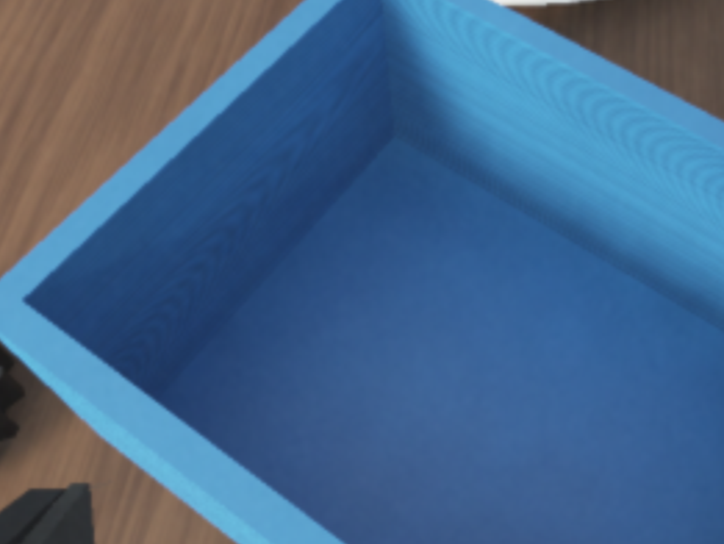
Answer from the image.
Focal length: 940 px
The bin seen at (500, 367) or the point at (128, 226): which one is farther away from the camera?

the bin seen at (500, 367)

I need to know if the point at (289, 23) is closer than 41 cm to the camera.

yes

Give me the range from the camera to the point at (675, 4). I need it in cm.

33.7 cm

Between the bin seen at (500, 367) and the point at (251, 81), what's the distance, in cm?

11.1 cm

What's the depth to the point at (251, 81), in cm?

23.0 cm

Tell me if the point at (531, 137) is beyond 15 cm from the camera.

yes

